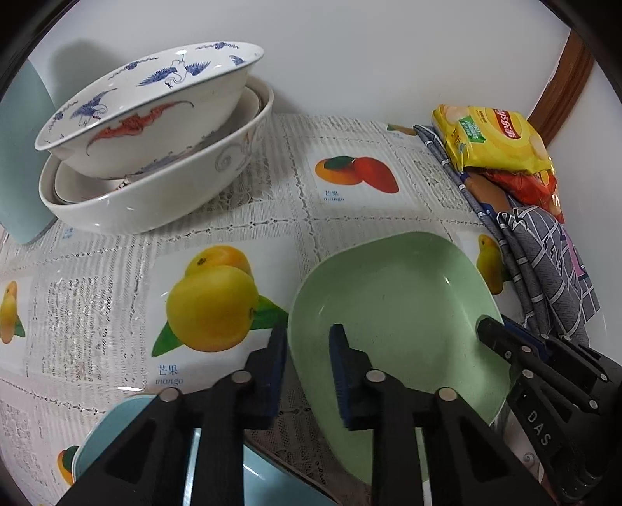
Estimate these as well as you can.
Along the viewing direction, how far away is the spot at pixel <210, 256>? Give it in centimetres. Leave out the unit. 14.1
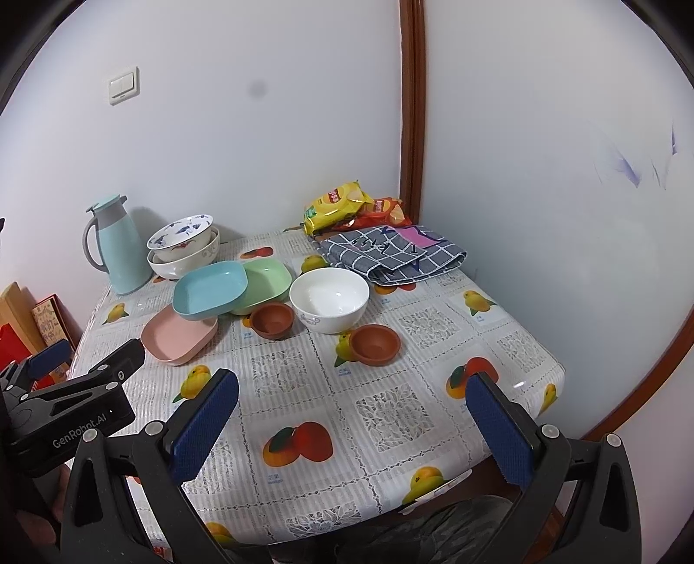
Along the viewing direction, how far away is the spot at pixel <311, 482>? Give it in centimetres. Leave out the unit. 23.8
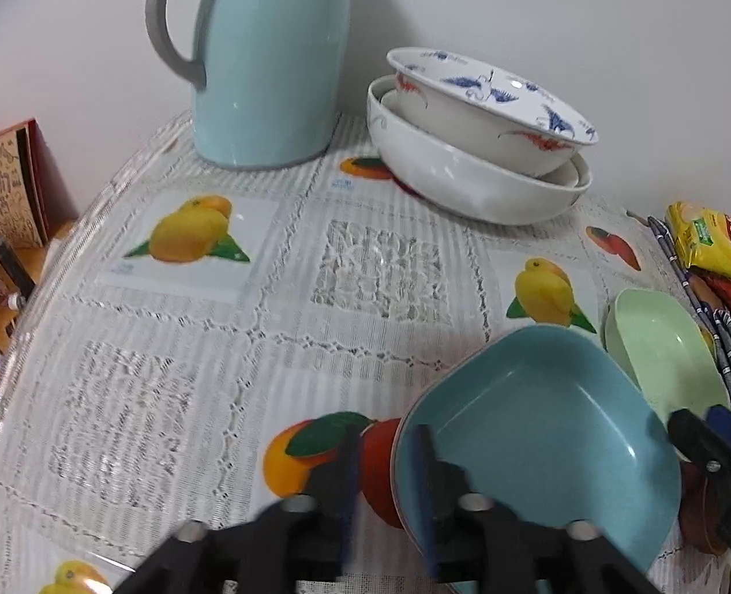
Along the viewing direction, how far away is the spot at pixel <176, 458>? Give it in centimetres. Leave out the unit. 13.1
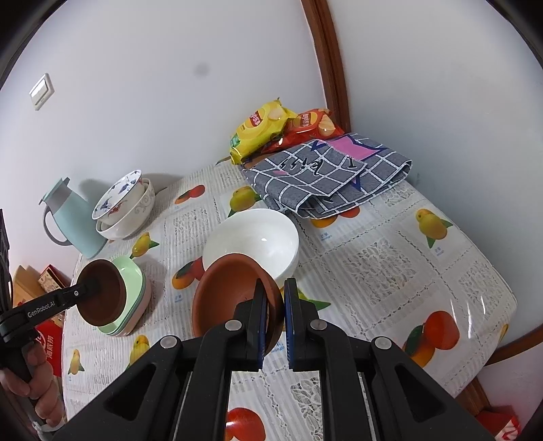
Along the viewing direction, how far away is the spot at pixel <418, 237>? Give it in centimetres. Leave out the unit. 25.1
